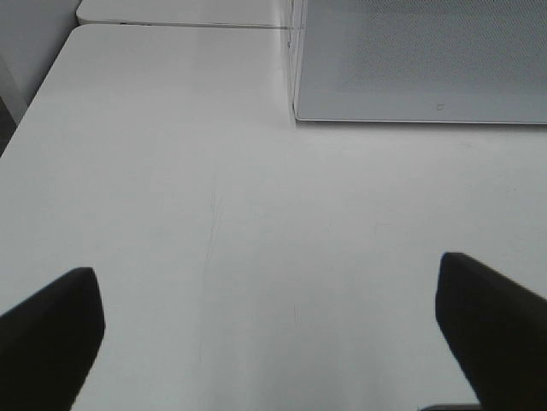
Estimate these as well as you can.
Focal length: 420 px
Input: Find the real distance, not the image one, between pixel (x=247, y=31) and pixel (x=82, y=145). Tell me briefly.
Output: Straight-line distance, pixel (x=247, y=31) to pixel (x=82, y=145): 33.6cm.
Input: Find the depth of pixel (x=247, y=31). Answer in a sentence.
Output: The camera sees pixel (x=247, y=31) at a depth of 70.1cm.
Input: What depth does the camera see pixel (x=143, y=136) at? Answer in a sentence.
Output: Relative to the camera, pixel (x=143, y=136) sits at a depth of 52.9cm.
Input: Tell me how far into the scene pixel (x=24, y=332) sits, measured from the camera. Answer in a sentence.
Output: The camera sees pixel (x=24, y=332) at a depth of 8.6cm.
